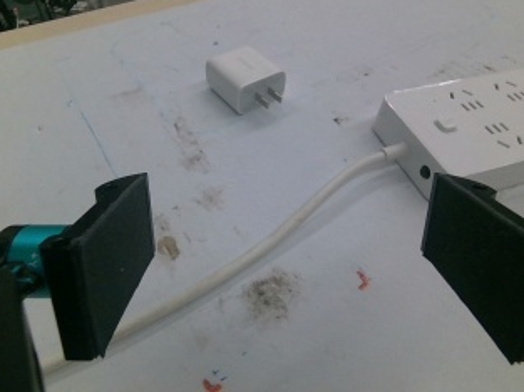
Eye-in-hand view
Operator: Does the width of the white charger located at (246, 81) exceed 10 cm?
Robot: No
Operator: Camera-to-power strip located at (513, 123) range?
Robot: Depth: 25.1 cm.
